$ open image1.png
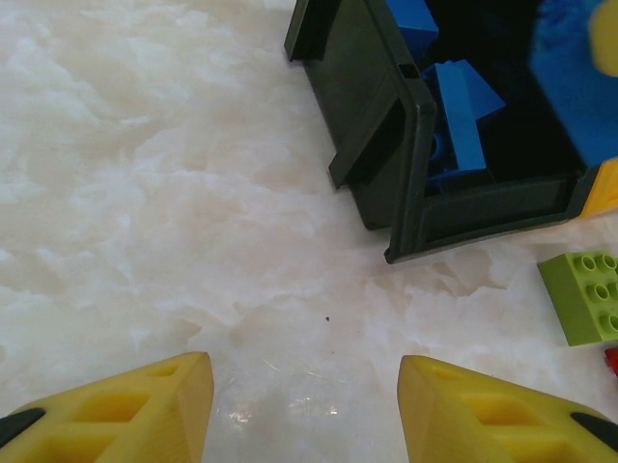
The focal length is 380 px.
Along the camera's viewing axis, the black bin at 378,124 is 15.4 cm out.
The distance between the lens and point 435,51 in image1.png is 26.1 cm.
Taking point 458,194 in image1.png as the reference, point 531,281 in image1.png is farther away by 4.8 cm.
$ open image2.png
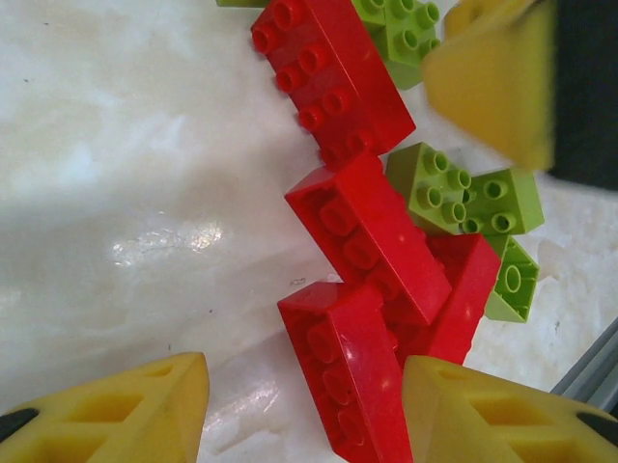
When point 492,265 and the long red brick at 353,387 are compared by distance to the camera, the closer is the long red brick at 353,387.
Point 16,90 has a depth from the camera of 10.2 cm.
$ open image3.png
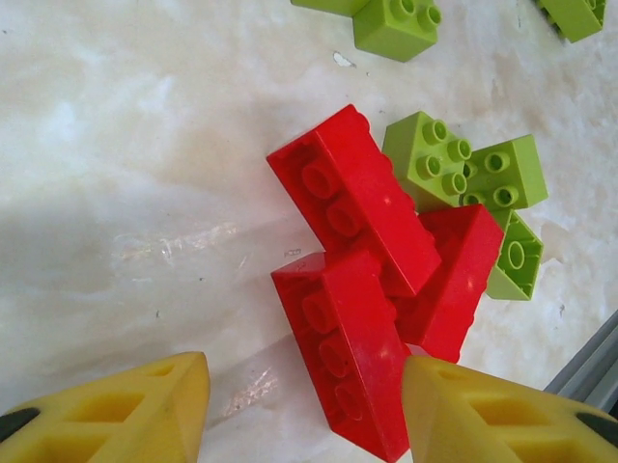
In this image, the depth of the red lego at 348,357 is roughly 11.4 cm.
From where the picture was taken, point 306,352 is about 13.3 cm away.
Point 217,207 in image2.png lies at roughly 12.9 cm from the camera.
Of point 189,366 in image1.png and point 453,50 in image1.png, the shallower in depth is point 189,366 in image1.png.
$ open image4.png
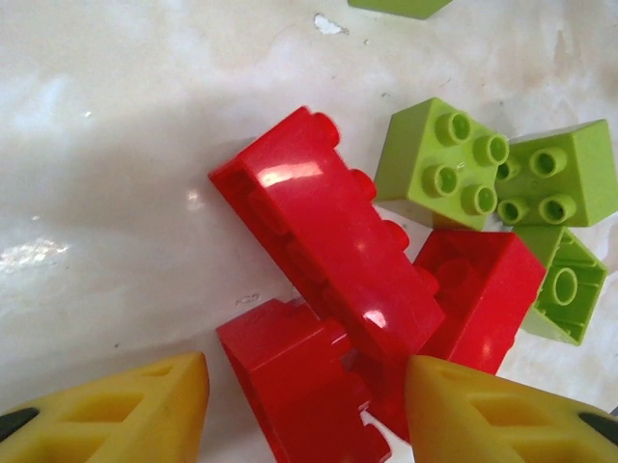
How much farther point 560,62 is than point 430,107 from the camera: 5.2 cm.
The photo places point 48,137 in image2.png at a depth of 10.5 cm.
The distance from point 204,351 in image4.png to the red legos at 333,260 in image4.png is 4.6 cm.
